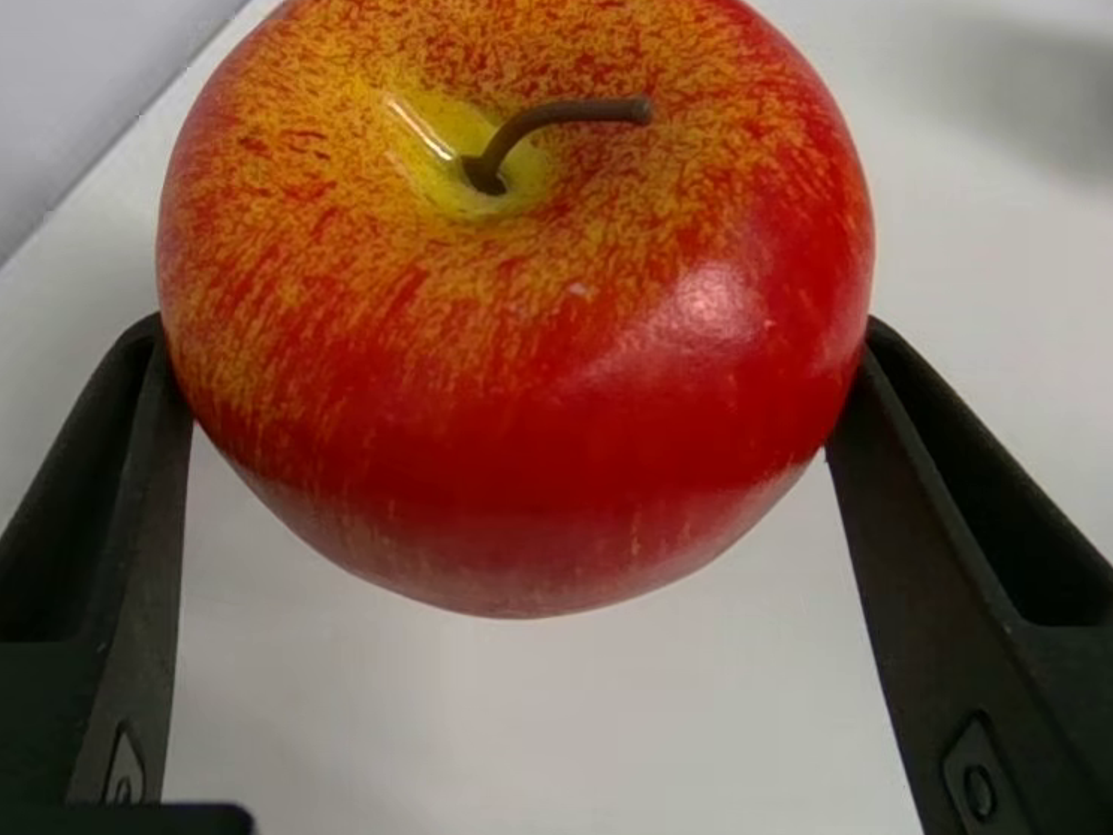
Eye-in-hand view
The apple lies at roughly 0.085 meters from the camera.
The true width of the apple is 0.074 meters.
